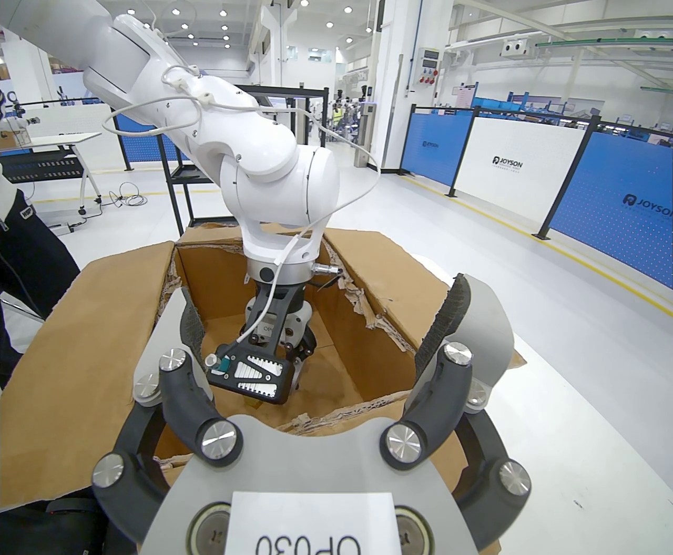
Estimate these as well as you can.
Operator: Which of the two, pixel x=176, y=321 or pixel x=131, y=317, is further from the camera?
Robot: pixel x=131, y=317
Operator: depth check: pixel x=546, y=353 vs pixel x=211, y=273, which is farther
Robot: pixel x=546, y=353
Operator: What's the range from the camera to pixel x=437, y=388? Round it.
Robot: about 7 cm
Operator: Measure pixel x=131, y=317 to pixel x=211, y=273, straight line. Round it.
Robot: about 16 cm
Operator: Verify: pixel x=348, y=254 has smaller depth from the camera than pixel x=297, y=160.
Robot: no
